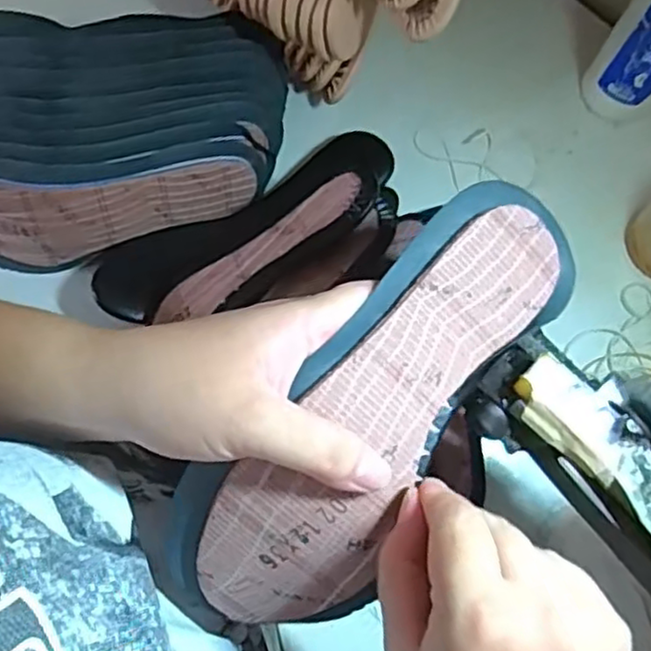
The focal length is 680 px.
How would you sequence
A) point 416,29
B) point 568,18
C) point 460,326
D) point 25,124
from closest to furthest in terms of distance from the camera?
point 460,326, point 416,29, point 25,124, point 568,18

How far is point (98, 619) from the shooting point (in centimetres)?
22.3

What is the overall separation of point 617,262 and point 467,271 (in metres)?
0.261

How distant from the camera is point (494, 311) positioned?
0.983 feet

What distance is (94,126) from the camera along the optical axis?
438 millimetres

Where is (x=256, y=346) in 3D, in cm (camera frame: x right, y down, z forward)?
(-2.6, 0.8, 26.1)

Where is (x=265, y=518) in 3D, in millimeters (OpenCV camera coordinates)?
(-25, 79, 281)

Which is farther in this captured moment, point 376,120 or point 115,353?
point 376,120

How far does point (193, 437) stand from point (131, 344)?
46 mm

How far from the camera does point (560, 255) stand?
0.311 metres

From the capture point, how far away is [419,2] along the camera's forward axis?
0.380m

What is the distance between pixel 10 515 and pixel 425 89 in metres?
0.435

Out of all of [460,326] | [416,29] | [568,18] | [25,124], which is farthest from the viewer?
[568,18]

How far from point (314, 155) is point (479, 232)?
9.58 inches

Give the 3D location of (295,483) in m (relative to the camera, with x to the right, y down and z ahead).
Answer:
(-0.012, 0.063, 0.273)

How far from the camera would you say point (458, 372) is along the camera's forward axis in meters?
0.293

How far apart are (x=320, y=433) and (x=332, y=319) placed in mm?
47

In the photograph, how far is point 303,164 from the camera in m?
0.512

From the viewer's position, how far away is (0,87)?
44.2cm

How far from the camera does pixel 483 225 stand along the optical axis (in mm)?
297

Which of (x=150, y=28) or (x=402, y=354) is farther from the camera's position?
(x=150, y=28)

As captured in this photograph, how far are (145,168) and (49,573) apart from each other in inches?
11.72

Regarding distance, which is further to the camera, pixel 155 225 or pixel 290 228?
pixel 155 225
